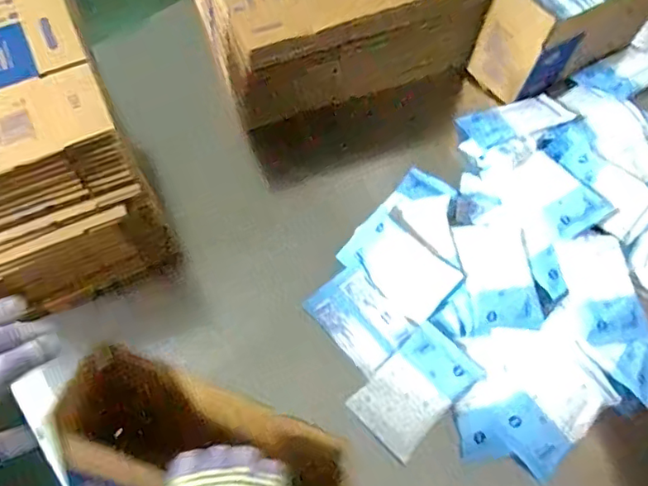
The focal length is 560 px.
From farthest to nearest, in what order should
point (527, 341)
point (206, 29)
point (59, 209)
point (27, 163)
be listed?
point (206, 29), point (527, 341), point (59, 209), point (27, 163)

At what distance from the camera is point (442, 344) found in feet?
2.13

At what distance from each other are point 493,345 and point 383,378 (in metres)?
0.14

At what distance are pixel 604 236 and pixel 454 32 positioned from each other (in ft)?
1.18

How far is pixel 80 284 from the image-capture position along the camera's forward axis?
0.69 metres

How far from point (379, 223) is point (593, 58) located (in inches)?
18.48

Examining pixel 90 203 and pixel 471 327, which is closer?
pixel 90 203

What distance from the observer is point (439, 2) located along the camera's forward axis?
2.520ft

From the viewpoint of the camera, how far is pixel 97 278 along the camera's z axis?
702 millimetres

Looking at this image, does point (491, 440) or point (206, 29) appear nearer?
point (491, 440)

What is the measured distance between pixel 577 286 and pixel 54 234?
1.967 ft

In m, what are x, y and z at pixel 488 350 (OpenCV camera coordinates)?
(0.191, 0.125, 0.651)

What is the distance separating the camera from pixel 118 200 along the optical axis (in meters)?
0.59

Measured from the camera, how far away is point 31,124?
1.725ft

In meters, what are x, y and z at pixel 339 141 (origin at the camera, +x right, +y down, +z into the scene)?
(0.026, -0.170, 0.940)

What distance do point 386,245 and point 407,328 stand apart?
105 millimetres

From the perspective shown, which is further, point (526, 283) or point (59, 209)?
point (526, 283)

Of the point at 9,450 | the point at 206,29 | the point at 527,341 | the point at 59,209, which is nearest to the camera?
the point at 9,450

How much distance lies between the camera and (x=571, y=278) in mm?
686

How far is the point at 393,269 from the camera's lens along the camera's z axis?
688mm

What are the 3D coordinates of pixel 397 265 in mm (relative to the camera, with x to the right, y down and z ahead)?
(89, 28, 685)

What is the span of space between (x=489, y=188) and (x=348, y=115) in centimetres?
28.2

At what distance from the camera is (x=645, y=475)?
2.570 ft
